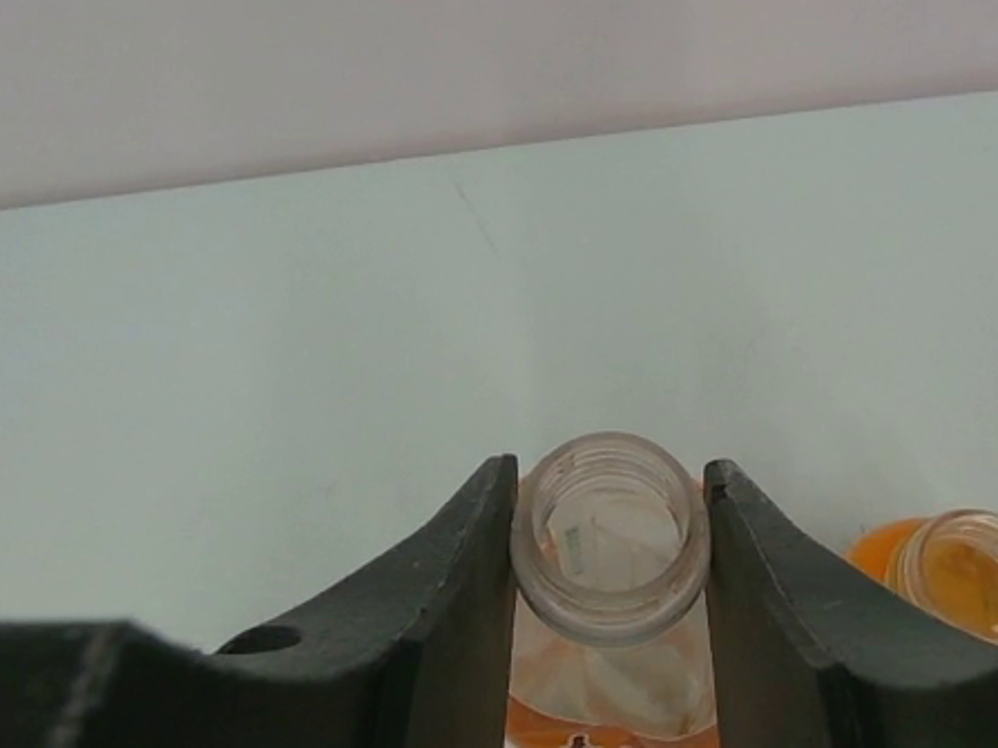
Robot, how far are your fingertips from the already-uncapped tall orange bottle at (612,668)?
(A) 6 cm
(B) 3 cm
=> B
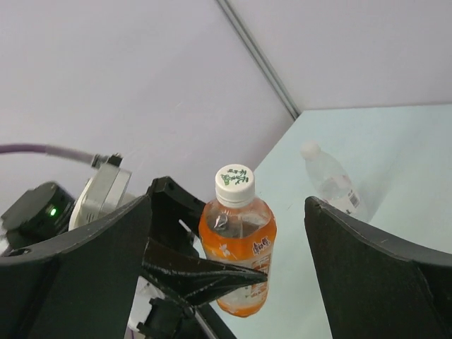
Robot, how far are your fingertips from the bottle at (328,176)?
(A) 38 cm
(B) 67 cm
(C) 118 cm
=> A
